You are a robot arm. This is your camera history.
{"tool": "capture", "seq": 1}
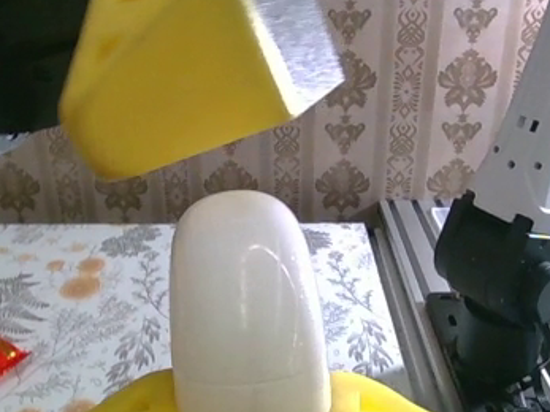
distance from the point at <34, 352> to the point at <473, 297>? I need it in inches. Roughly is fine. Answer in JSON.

{"answer_in": 15}

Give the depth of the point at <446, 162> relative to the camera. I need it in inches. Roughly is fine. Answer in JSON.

{"answer_in": 30}

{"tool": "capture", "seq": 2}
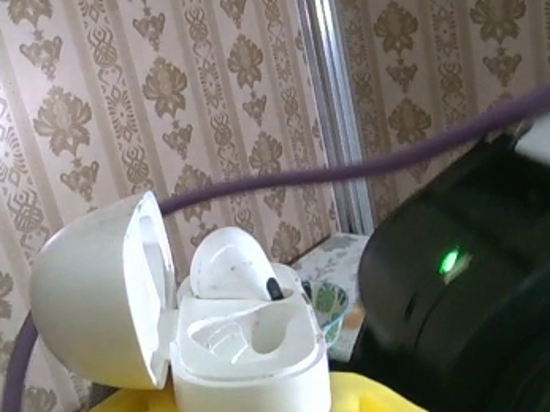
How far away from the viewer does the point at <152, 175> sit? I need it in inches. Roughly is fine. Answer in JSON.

{"answer_in": 29}

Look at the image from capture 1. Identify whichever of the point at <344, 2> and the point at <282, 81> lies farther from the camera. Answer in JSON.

{"answer": "point at <344, 2>"}

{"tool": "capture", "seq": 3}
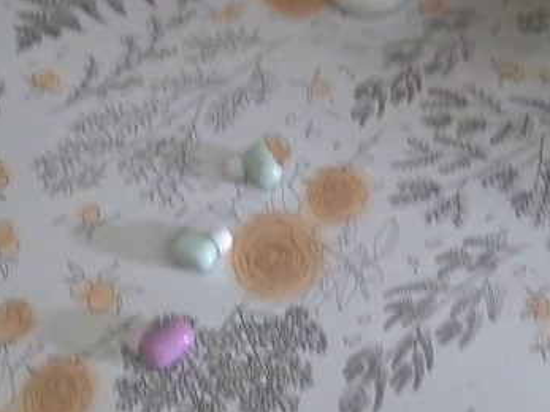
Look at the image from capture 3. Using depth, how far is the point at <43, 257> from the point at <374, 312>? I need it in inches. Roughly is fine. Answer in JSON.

{"answer_in": 6}

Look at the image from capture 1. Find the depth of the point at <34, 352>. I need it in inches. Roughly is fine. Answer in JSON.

{"answer_in": 21}

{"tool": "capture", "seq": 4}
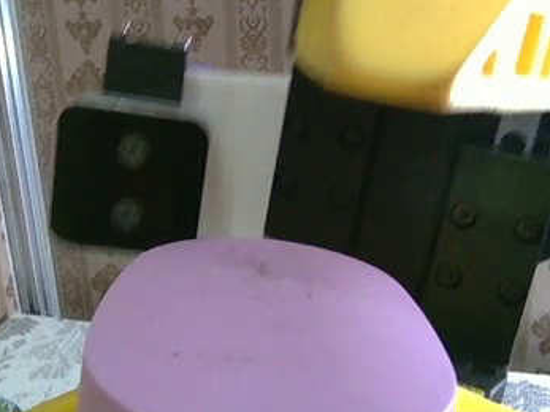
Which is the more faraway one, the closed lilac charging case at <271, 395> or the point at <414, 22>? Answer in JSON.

{"answer": "point at <414, 22>"}

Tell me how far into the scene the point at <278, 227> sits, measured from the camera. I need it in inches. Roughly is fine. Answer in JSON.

{"answer_in": 6}

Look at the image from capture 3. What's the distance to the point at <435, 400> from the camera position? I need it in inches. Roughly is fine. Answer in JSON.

{"answer_in": 9}

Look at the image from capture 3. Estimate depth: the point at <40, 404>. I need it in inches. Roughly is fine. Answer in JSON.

{"answer_in": 10}

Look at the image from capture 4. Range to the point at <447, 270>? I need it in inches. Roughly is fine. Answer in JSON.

{"answer_in": 6}

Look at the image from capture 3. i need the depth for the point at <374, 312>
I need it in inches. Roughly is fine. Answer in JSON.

{"answer_in": 10}

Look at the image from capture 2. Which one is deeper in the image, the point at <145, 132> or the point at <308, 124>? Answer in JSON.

{"answer": "point at <308, 124>"}

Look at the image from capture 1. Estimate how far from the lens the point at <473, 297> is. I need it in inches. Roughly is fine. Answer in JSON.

{"answer_in": 18}

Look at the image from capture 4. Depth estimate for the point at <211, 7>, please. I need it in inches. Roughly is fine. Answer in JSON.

{"answer_in": 27}

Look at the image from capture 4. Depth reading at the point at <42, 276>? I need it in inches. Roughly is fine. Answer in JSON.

{"answer_in": 33}

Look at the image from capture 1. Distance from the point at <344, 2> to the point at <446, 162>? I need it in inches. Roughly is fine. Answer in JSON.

{"answer_in": 9}

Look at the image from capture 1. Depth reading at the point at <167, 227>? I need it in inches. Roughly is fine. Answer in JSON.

{"answer_in": 29}

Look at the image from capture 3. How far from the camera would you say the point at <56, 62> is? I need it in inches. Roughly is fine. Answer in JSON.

{"answer_in": 13}

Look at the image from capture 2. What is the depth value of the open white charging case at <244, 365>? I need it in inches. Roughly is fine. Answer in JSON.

{"answer_in": 3}

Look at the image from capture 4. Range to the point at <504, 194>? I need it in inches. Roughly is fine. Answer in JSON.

{"answer_in": 6}

